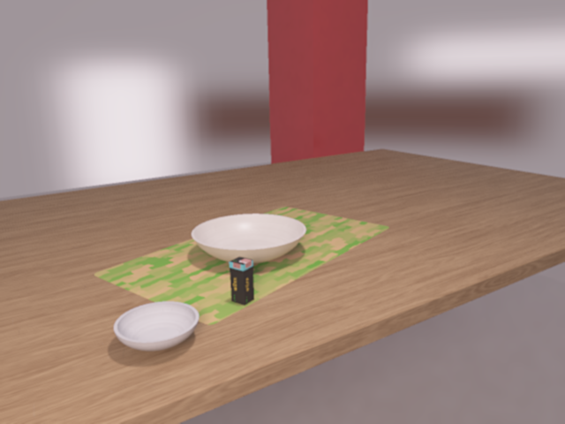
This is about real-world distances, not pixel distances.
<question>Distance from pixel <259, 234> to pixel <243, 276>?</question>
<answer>25.9 cm.</answer>
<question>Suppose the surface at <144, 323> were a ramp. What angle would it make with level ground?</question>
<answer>37°.</answer>
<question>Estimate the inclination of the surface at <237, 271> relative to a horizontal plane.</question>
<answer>90°.</answer>
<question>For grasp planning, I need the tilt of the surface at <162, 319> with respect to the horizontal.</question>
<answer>38°.</answer>
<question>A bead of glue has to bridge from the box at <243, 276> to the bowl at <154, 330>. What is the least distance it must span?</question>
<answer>7.4 cm.</answer>
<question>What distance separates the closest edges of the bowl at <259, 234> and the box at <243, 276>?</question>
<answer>6.6 cm.</answer>
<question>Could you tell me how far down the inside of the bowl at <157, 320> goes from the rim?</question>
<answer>2.3 cm.</answer>
